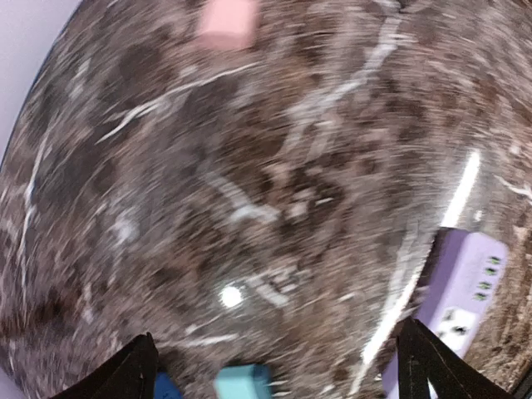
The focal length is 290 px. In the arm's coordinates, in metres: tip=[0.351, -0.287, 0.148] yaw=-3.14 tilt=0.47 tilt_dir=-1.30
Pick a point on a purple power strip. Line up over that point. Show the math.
Purple power strip: pixel (468, 272)
Where the gripper would land: (286, 271)
Gap right in the picture ≈ 0.145 m
Gap up in the picture ≈ -0.001 m
Picture right, in the arm's axes = (cos(yaw), sin(yaw)) = (cos(-3.14), sin(-3.14)) = (-1.000, -0.002)
Picture up, in the arm's axes = (-sin(yaw), cos(yaw)) = (0.002, -1.000)
Move = gap right × picture right + gap up × picture up = 0.145 × (-1.000, -0.002) + (-0.001) × (0.002, -1.000) = (-0.145, 0.001) m
Goal = tip + move = (0.351, -0.287) + (-0.145, 0.001) = (0.206, -0.286) m
Length of the move = √((-0.145)² + 0.001²) = 0.145 m
Lined up already (within 0.02 m)? 0.145 ≥ 0.02, so no
